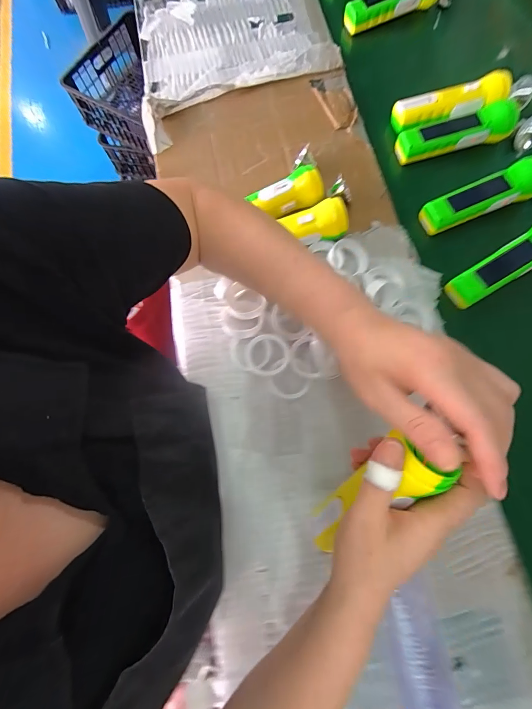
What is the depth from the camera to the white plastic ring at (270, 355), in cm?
39.4
